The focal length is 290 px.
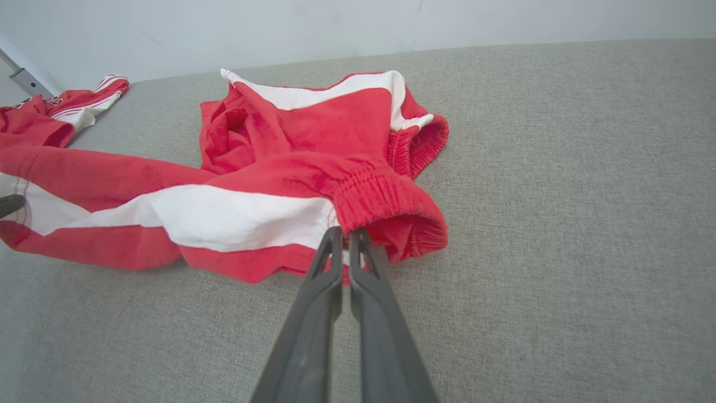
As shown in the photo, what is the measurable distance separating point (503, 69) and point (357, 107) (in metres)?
0.159

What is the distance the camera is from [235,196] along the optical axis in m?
0.129

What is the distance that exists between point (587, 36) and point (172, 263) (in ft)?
1.874

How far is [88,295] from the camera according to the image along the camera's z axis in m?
0.211

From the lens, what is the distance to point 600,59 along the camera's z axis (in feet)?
0.856

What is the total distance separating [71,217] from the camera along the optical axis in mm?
193

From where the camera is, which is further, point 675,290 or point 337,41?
point 337,41

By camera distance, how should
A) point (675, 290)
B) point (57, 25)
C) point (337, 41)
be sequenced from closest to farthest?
point (675, 290) → point (337, 41) → point (57, 25)

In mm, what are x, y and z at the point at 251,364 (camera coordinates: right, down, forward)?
(-60, 92, 160)

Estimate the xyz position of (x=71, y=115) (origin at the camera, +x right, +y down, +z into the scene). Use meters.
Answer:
(-0.403, -0.121, 0.383)

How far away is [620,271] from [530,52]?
24.1 cm

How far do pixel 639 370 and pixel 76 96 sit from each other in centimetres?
69.6

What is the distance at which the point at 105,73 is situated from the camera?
2.267ft

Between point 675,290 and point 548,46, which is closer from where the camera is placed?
point 675,290

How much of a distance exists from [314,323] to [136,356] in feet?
0.621

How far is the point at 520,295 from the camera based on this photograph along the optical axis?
0.493ft

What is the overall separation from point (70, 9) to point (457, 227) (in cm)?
89.1

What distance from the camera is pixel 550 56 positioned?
278 millimetres

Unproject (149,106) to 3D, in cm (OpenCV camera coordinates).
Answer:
(-28.0, -12.8, 37.8)

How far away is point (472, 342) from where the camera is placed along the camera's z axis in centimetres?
14.3

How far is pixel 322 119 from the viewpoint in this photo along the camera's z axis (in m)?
0.228

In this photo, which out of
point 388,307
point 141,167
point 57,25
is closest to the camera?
point 388,307

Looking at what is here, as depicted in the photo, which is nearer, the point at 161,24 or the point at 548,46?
the point at 548,46
